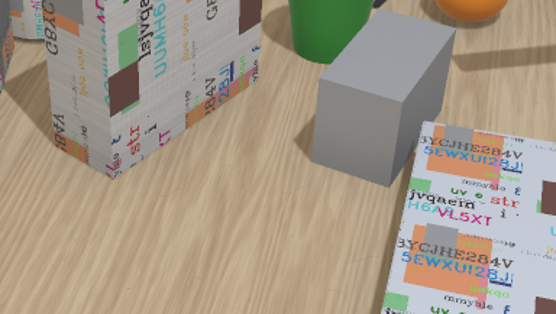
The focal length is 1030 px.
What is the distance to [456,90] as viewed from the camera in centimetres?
80.4

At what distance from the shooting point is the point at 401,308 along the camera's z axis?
0.569m

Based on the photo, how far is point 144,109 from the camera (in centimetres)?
69.1

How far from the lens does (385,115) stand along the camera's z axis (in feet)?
2.212

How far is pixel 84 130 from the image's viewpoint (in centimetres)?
68.9

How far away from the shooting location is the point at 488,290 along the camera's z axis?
585 millimetres
